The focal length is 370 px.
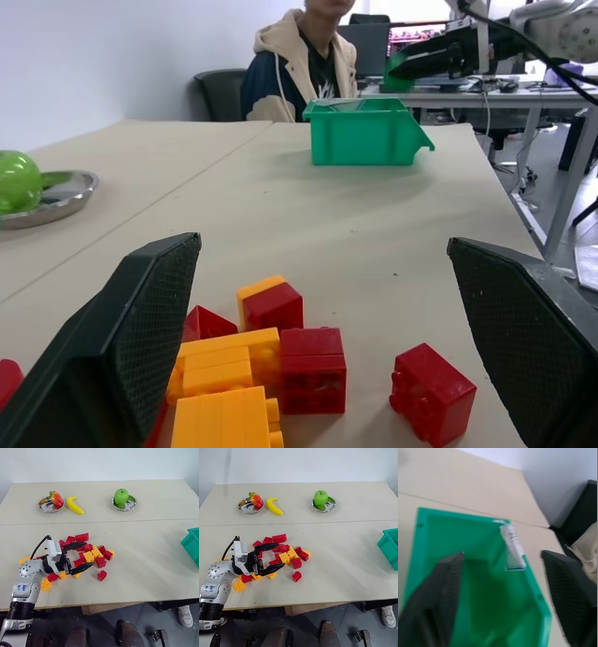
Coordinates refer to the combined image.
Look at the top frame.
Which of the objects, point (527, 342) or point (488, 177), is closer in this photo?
point (527, 342)

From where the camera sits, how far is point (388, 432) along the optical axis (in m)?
0.174

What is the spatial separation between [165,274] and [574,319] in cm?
7.7

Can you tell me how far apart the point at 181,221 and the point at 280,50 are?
2.568 ft

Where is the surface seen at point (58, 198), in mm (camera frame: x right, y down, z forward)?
(-298, -33, 454)

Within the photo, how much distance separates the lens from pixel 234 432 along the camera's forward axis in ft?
0.470

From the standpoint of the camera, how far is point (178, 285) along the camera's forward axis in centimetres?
8.6

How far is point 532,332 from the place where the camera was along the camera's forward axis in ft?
0.222

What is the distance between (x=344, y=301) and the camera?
26.4cm

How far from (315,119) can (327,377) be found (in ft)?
1.279

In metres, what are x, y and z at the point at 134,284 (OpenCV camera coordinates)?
(-0.030, 0.011, 0.068)

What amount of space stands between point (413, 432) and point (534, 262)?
134mm

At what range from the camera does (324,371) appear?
17.3cm

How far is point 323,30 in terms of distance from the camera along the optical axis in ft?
3.369

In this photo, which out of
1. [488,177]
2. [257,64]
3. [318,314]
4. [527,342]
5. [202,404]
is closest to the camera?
[527,342]

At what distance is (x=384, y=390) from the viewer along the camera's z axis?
7.72 inches

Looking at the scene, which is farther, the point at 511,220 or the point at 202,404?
the point at 511,220
